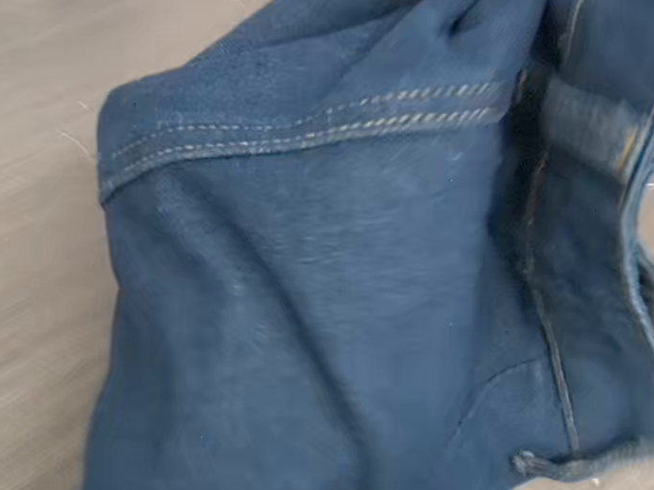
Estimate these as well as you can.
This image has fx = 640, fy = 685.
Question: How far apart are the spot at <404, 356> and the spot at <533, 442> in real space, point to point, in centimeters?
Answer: about 8.7 centimeters

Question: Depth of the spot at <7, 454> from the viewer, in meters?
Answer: about 0.268 meters

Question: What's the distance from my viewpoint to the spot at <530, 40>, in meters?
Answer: about 0.189 meters

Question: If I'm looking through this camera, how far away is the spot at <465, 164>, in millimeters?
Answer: about 183 millimeters

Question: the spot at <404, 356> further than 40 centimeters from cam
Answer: no

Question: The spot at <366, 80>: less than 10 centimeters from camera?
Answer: no

